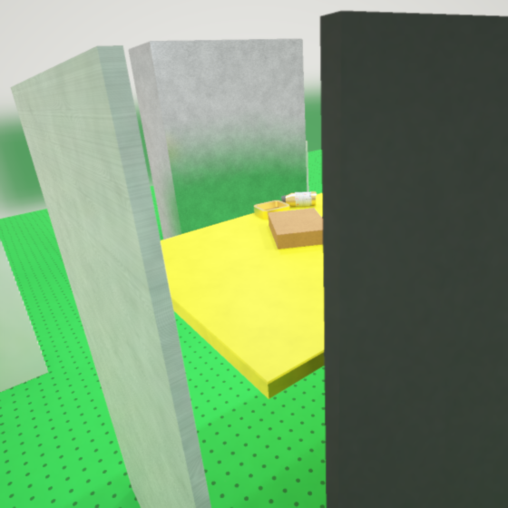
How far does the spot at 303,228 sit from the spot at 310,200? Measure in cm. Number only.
29.2
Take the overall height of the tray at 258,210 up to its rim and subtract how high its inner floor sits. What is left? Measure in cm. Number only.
1.9
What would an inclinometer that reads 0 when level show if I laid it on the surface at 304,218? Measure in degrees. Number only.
0
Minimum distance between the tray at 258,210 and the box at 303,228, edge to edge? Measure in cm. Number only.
5.4
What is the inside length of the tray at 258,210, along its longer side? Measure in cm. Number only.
7.6
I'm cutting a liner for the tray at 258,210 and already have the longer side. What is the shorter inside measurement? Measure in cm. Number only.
6.7
